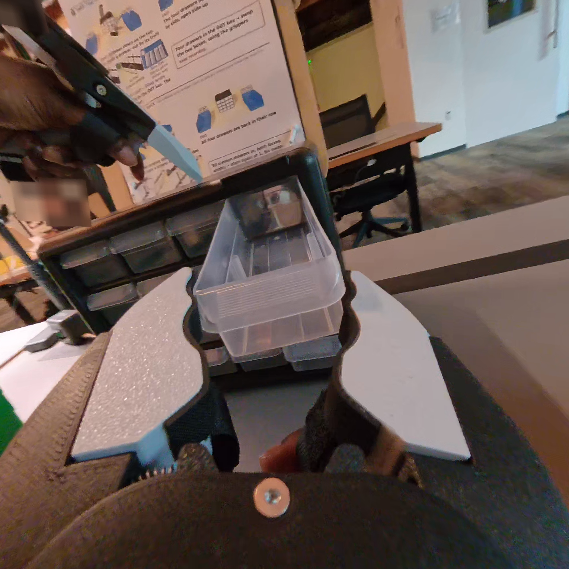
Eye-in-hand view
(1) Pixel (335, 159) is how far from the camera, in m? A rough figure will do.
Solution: Pixel (335, 159) sits about 1.54 m away.
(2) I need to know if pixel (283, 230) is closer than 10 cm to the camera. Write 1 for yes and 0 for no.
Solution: 0
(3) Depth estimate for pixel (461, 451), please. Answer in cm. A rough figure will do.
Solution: Close to 6 cm.
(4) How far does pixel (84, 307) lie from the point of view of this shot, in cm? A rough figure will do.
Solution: Somewhere near 29 cm.
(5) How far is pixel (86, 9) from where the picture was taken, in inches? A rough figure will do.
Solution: 16 in, roughly.
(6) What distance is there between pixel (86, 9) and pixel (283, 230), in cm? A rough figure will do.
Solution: 47 cm
